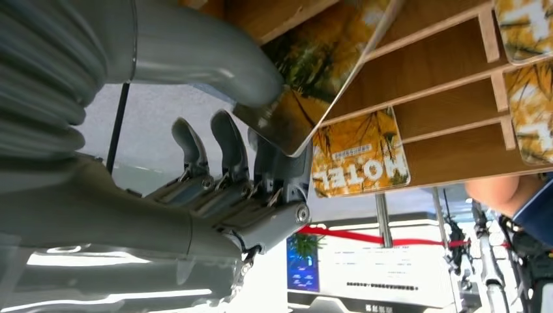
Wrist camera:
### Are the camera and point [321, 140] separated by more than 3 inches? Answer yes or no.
yes

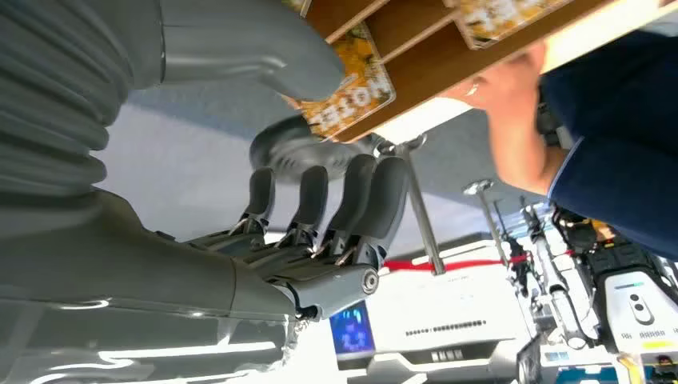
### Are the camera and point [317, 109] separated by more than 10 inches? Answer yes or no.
no

